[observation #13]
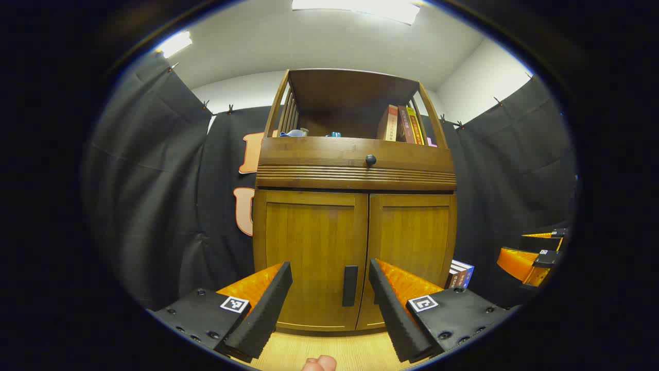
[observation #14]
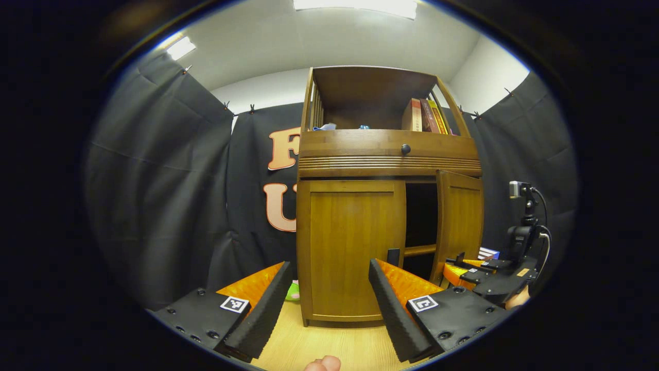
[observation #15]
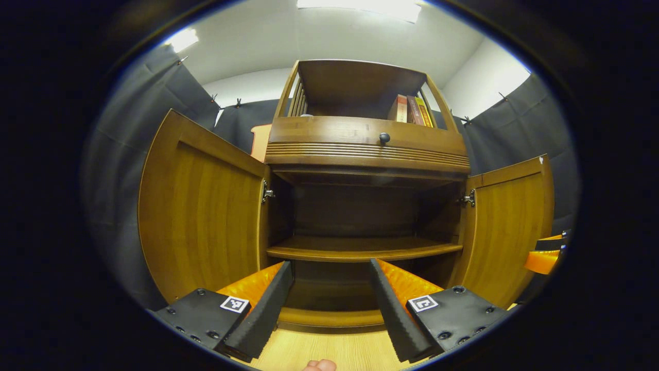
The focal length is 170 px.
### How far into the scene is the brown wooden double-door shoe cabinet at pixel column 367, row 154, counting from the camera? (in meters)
roughly 0.355 m

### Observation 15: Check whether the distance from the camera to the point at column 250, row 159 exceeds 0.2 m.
yes

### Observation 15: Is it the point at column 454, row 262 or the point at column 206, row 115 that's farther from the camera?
the point at column 206, row 115

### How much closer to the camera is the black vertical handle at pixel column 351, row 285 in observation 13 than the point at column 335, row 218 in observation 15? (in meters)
0.319 m

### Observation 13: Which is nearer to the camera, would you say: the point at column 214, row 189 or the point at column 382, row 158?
the point at column 382, row 158

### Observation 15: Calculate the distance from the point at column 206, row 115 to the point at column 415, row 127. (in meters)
roughly 1.249 m

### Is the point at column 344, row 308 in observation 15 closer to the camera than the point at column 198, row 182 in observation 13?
yes

